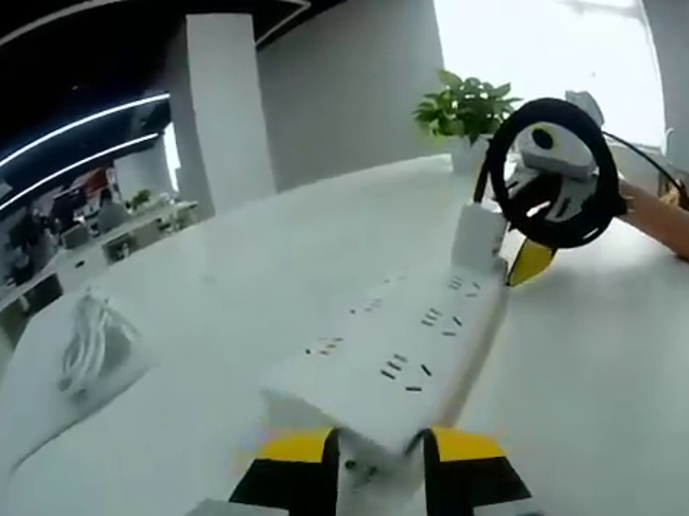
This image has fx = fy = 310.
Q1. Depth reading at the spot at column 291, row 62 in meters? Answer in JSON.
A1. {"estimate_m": 2.79}

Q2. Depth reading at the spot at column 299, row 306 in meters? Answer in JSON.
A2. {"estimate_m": 0.28}

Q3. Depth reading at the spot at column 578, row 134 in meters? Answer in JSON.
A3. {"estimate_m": 0.15}

